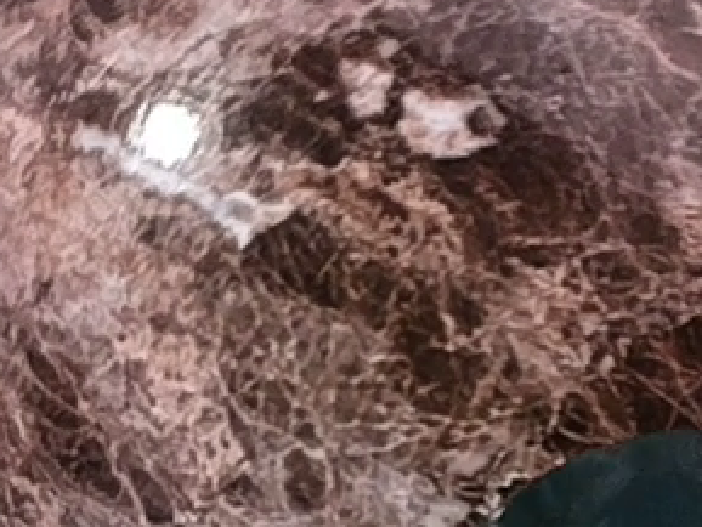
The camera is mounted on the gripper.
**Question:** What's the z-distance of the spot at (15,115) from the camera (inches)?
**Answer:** Around 6.1 in.

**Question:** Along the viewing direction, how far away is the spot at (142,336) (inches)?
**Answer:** Around 5.7 in.

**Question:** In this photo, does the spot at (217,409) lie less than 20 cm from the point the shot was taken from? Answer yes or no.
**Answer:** Yes.

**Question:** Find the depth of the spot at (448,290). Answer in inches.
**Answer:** Around 5.3 in.

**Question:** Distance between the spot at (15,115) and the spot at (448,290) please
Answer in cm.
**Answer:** Around 9.1 cm.

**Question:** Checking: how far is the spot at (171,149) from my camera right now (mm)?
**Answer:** Around 147 mm.

